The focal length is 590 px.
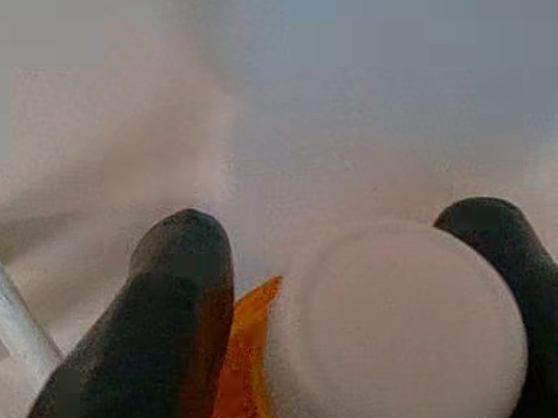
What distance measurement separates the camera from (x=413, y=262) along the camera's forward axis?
0.070 m

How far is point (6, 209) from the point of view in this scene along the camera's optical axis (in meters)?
0.129

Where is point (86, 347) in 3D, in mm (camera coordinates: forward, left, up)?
(67, 22, -16)

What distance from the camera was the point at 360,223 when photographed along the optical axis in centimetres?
7.6

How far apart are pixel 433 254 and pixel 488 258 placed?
1.2cm

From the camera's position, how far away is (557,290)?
7.2 cm

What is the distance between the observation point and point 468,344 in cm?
6.4

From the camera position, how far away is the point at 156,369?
0.060 m

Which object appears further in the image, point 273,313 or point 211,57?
point 211,57

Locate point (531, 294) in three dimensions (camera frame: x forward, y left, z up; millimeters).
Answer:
(71, -31, -11)

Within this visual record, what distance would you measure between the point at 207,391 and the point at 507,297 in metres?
0.037

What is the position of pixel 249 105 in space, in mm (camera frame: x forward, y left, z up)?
(111, 6, 20)

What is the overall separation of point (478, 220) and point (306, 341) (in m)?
0.038

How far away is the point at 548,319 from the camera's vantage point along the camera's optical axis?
0.220ft

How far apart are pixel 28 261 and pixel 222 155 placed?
0.184 feet

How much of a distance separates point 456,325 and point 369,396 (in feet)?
0.042

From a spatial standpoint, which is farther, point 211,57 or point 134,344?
point 211,57

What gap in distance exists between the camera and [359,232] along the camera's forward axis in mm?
75

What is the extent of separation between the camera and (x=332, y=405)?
62mm
